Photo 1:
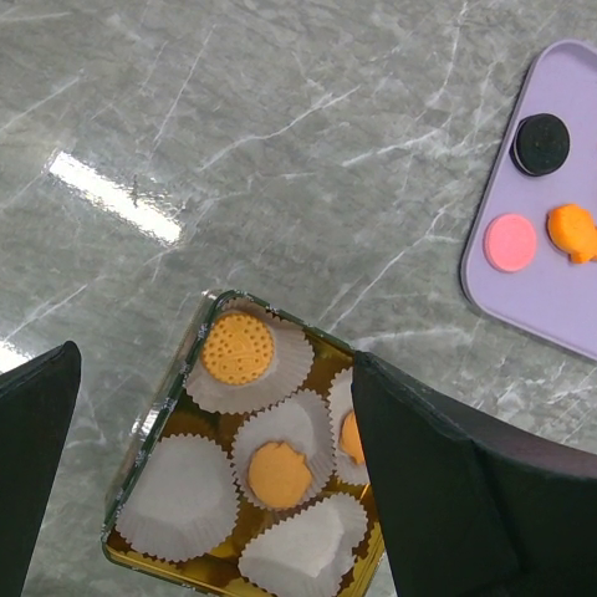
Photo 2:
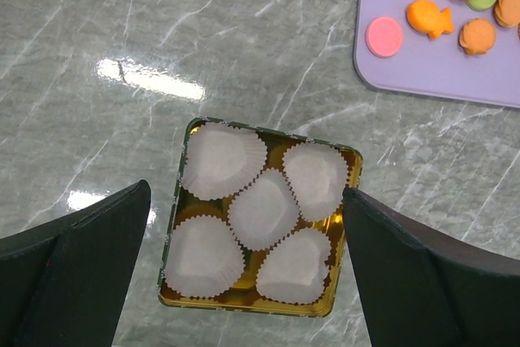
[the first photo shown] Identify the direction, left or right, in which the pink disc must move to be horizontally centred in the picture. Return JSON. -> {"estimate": "left"}
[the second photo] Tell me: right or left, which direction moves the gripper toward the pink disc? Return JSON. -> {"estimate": "right"}
